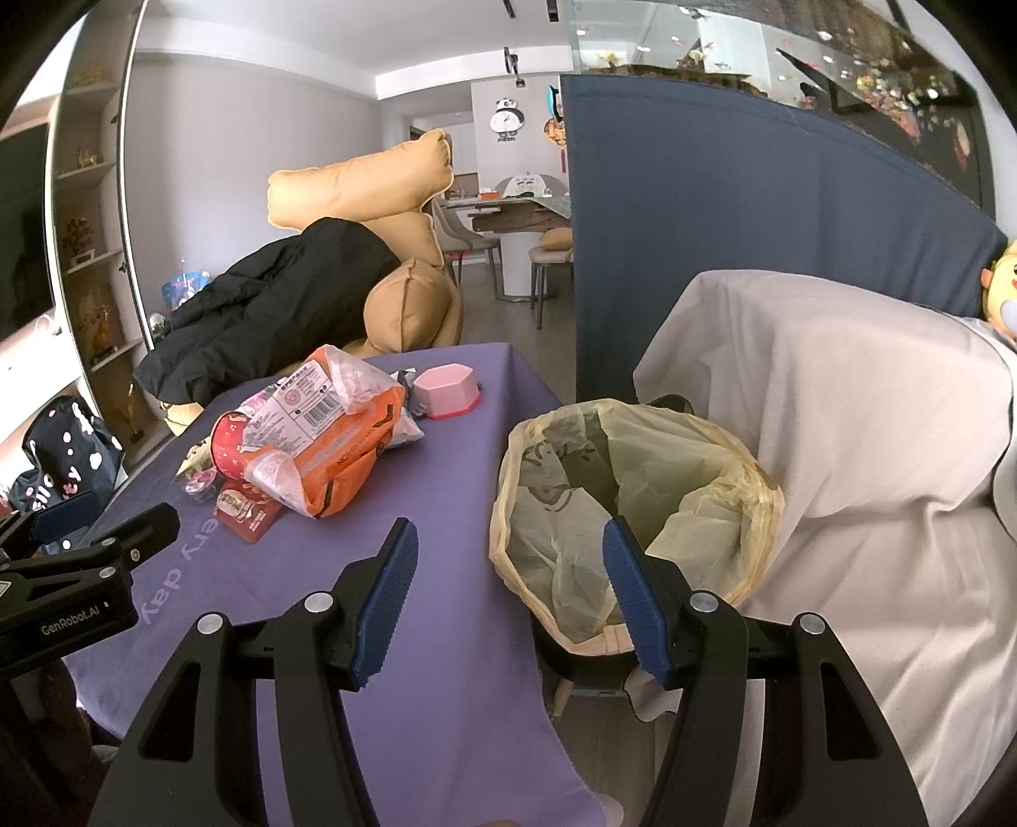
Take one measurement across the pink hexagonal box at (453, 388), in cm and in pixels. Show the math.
Actual size: about 6.1 cm
Edges: (418, 399), (476, 381)
Size in pixels = sqrt((476 - 418)^2 + (399 - 381)^2) = 61 px
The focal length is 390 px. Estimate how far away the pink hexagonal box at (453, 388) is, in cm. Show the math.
Distance from the camera = focal length * actual size / size in pixels = 390 * 6.1 / 61 = 39.0 cm
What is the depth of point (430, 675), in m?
0.171
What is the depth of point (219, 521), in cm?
28.3
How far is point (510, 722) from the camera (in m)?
0.169
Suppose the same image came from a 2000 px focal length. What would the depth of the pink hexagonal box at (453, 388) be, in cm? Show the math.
Distance from the camera = focal length * actual size / size in pixels = 2000 * 6.1 / 61 = 200.0 cm
